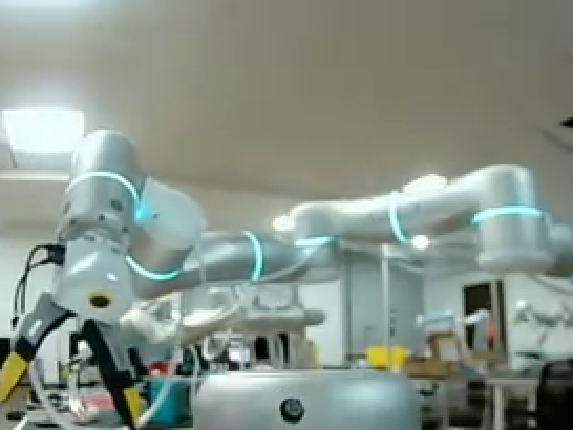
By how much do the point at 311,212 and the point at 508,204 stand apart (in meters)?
0.374

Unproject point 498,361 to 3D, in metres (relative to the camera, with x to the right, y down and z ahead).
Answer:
(2.386, 1.566, 4.384)

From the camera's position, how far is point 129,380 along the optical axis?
449 millimetres

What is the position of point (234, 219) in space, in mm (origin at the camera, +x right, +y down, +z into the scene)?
(-582, 38, 4957)

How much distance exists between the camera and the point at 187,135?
334.8 centimetres

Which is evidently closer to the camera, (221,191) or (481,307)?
(221,191)

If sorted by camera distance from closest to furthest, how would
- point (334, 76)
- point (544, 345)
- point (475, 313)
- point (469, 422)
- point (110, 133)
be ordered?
1. point (110, 133)
2. point (334, 76)
3. point (544, 345)
4. point (469, 422)
5. point (475, 313)

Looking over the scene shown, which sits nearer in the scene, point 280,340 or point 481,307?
point 280,340

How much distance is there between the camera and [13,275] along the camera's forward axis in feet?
14.054

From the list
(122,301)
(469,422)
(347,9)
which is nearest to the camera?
(122,301)

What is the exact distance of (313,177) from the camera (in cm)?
413.4

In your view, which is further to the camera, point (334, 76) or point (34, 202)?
point (34, 202)

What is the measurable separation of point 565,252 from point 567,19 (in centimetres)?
186.6

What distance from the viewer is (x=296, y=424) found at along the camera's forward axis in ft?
0.240

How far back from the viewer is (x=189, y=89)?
276.9 centimetres

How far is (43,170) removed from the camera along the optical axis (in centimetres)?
358.8

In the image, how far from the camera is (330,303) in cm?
503.2

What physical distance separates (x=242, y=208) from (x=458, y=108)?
8.456 feet

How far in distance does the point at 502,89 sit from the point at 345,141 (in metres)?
1.310

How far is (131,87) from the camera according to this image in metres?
2.688

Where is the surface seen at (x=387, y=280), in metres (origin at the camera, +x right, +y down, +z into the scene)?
(1.184, 0.750, 5.103)

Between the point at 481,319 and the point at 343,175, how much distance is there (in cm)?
264.6

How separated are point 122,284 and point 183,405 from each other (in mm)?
1302
